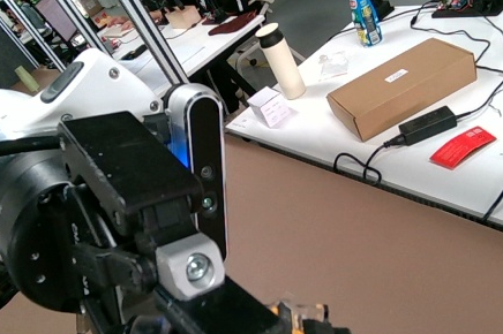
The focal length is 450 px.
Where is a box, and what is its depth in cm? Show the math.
Pixel: (436, 68)
Endpoints: (340, 120), (469, 50)
Size in pixels = √((469 − 340)² + (120 − 50)²) = 147 px
Real size ≈ 31.3 cm
Depth = focal length × real size / size in pixels = 450 × 31.3 / 147 = 95.8 cm
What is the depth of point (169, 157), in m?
0.164
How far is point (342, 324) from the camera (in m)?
0.679
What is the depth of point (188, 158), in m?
0.197
